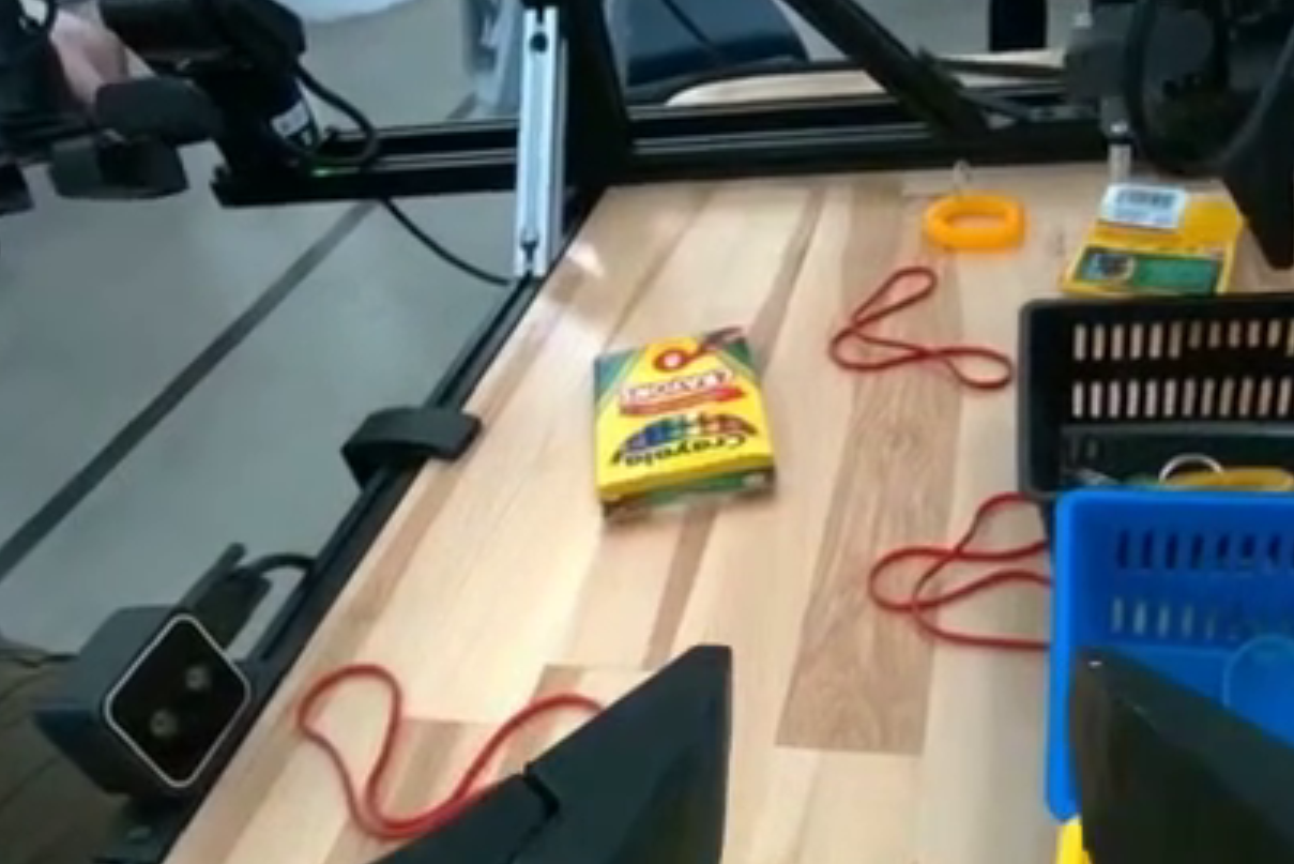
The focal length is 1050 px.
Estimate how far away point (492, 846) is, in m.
0.064
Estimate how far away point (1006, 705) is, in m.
0.325
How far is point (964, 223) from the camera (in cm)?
55.1
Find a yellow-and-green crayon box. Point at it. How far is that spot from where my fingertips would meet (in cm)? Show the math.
Where the fingertips would meet: at (901, 686), depth ≈ 10.9 cm
Yellow-and-green crayon box: at (682, 428), depth ≈ 43.7 cm
Ahead = object depth - fingertip depth = 43.7 - 10.9 = 32.8 cm
Right of the fingertips ≈ -6.0 cm
Down from the fingertips ≈ -5.2 cm
Distance = √(ahead² + right² + down²) = √(32.8² + (-6.0)² + (-5.2)²) = 33.7 cm
